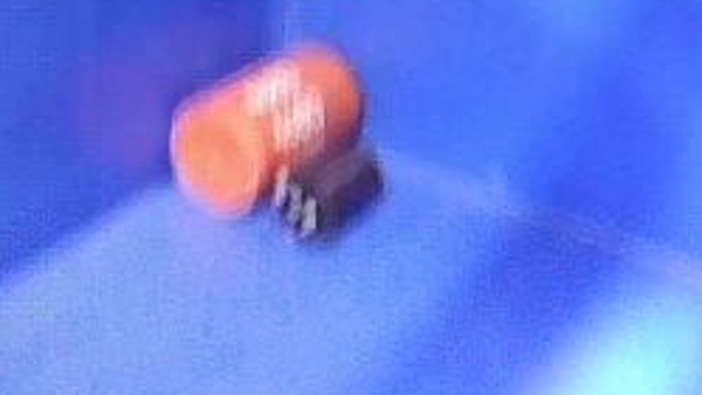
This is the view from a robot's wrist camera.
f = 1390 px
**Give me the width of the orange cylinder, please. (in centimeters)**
4.2 cm

